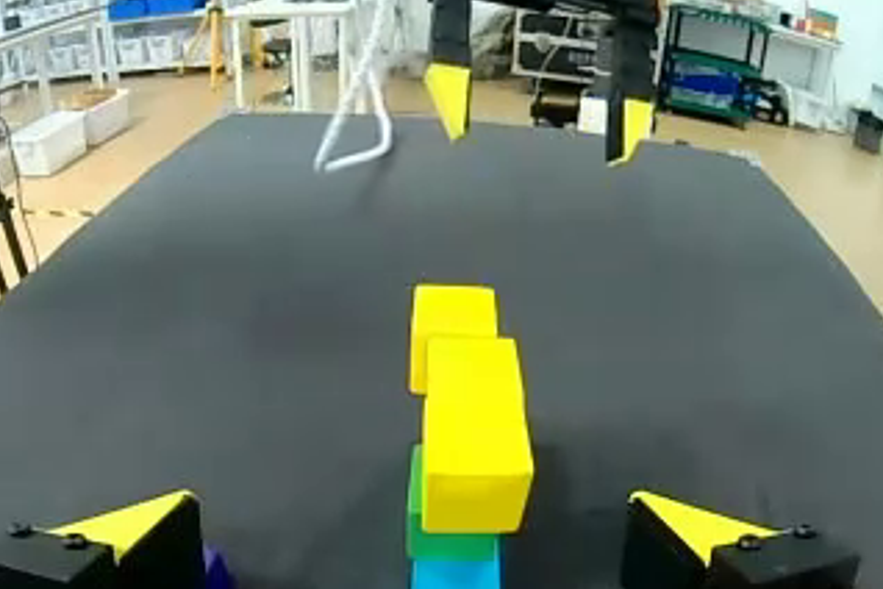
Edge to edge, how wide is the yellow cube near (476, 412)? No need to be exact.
3 centimeters
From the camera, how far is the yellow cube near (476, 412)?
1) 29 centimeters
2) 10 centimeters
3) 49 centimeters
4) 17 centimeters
4
